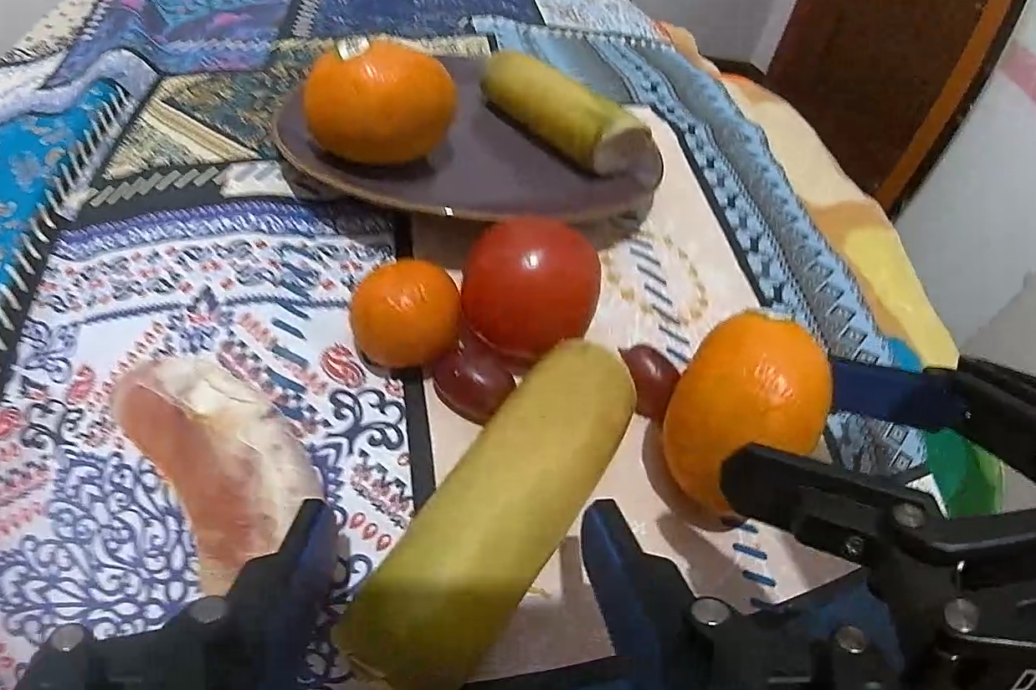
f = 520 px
### Find a small mandarin and give the pixel.
x=404, y=311

### At which pixel can you see the brown plate, and how far away, in m?
x=510, y=173, 0.230 metres

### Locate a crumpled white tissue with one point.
Crumpled white tissue not visible.

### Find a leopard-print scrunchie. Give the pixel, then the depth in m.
Not in the image.

### Give a pixel on the pink peeled segment, and its distance along the optical axis in m.
x=217, y=437, 0.133 metres

